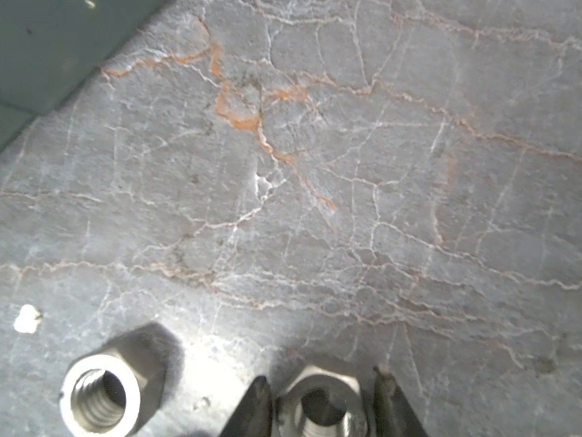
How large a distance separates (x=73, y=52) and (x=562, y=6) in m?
0.15

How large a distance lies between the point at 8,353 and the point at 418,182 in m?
0.14

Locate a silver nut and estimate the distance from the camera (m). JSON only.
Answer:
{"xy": [319, 424], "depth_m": 0.099}

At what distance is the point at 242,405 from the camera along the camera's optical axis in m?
0.08

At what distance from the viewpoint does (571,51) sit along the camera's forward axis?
0.297ft

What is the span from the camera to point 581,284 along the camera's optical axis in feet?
0.29

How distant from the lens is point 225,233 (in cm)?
10.6

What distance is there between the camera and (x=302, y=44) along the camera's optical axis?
0.10 metres

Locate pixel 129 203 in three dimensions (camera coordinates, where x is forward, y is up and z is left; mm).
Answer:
(112, 5, 52)

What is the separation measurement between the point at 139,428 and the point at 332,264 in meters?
0.07

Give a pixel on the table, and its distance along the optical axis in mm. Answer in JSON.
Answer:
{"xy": [497, 182], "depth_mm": 93}

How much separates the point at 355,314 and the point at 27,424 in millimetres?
111

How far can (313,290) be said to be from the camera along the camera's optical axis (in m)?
0.10

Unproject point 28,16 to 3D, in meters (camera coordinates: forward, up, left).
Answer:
(0.087, 0.048, 0.065)

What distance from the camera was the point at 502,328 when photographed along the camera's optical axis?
0.302 feet

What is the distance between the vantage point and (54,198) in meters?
0.12
